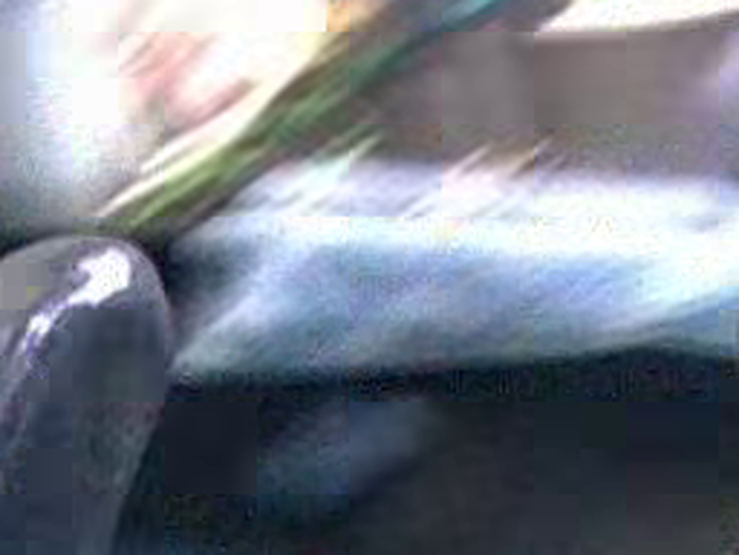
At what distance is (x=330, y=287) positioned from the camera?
36.4cm

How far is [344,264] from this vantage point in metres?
0.36

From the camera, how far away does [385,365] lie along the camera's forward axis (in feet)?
1.18

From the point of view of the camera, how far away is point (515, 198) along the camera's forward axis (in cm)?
34.2

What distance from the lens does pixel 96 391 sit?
8.2cm

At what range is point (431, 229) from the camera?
0.34 metres

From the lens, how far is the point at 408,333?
35.4 cm

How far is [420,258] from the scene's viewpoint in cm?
35.1

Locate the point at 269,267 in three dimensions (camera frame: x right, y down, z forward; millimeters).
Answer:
(-32, -3, 375)

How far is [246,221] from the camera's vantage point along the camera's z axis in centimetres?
38.2
